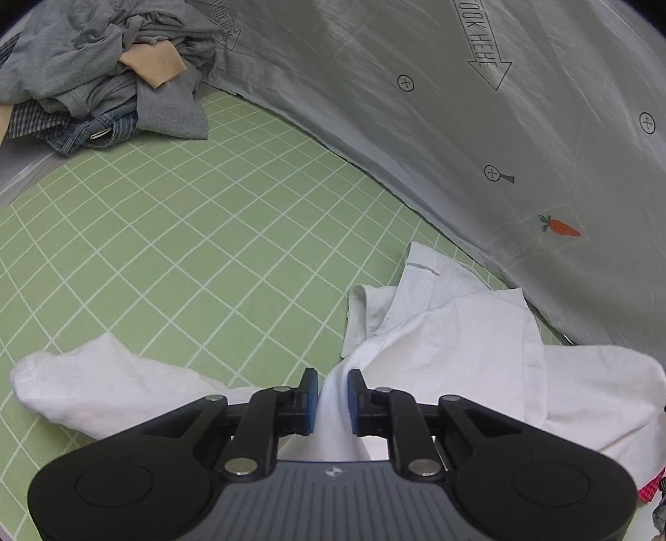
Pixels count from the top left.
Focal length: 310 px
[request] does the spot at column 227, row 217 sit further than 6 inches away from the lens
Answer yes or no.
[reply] Yes.
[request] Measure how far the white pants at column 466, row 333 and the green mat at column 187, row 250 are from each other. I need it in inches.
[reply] Straight line: 11.4 inches.
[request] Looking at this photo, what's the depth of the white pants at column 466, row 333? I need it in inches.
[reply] Around 11.5 inches.
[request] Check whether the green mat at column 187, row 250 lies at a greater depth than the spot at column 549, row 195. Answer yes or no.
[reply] No.
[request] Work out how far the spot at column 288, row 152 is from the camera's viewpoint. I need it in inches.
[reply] 16.4 inches or so.
